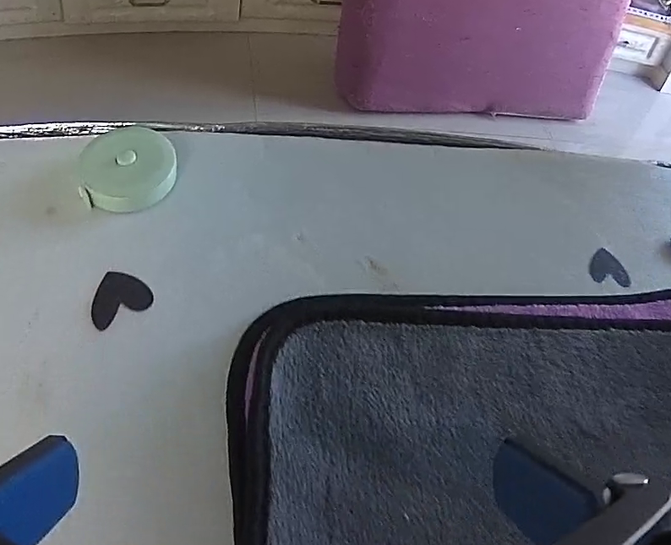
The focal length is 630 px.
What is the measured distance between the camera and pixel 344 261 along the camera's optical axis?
0.984 ft

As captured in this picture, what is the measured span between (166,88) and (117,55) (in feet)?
0.67

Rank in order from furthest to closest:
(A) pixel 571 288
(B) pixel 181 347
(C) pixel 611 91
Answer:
(C) pixel 611 91
(A) pixel 571 288
(B) pixel 181 347

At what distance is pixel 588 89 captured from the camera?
1616 mm

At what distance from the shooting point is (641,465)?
9.91 inches

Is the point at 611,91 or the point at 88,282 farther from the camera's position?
the point at 611,91

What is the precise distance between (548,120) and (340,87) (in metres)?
0.60

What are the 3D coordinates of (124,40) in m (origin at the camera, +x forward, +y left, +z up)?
(1.568, 0.563, 0.637)

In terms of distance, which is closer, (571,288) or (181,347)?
(181,347)

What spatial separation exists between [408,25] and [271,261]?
1.22 m

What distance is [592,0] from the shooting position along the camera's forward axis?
139.9cm

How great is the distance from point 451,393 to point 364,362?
39 mm

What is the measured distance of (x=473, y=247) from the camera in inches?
12.58

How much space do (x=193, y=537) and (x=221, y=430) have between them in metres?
0.04

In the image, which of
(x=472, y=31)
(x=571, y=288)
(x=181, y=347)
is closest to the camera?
(x=181, y=347)

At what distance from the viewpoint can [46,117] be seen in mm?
1356

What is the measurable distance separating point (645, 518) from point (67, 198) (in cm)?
28.7

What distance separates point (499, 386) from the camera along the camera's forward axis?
264 millimetres

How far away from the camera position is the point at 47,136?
1.031 feet

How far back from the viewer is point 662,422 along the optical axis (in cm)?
26.7

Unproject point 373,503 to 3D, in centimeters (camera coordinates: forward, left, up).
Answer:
(22.1, -1.5, -8.5)

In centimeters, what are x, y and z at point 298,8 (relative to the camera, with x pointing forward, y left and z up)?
(159.3, 8.9, 71.1)

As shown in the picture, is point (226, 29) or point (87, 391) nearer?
point (87, 391)
